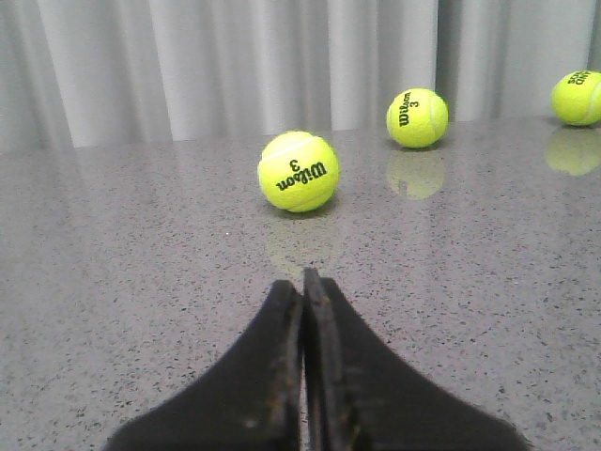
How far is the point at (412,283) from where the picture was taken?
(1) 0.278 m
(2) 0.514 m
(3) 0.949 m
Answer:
1
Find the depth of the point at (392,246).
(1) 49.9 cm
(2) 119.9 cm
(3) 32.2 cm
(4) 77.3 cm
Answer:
3
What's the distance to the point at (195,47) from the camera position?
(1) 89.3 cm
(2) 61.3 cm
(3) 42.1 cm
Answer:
2
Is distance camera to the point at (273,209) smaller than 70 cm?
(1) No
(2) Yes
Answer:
2
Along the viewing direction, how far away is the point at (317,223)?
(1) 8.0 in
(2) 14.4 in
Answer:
2
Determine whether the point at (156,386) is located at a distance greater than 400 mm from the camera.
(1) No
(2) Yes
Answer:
1
